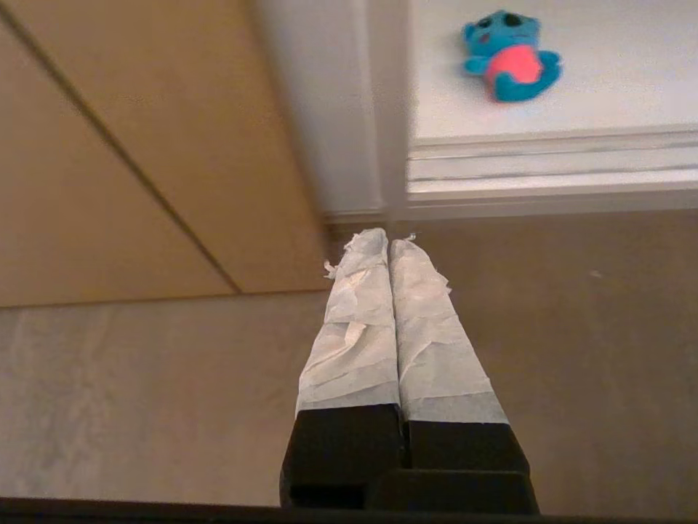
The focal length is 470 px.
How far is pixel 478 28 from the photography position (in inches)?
29.74

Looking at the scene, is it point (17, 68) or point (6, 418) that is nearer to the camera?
point (17, 68)

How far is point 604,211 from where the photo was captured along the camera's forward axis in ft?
2.488

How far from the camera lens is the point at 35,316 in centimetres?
77.8

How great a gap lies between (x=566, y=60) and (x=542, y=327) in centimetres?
45.0

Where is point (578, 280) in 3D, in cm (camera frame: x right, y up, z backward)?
(34.5, -2.8, -71.7)

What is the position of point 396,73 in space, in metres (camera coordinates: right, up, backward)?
(0.051, 0.202, -0.508)

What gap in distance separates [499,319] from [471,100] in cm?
35.8

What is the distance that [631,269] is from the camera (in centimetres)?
71.6

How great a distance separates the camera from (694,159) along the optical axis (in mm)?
707

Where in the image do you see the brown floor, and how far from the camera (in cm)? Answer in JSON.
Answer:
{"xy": [600, 350], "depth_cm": 67.1}

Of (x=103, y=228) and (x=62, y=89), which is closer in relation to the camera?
(x=62, y=89)

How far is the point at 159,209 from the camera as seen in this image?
1.672ft

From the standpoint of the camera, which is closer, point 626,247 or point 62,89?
point 62,89

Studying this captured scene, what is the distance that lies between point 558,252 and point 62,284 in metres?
0.750

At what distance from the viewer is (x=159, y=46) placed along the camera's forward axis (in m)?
0.325

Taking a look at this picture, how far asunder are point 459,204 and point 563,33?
0.363m

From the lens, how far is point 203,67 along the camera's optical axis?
0.341m
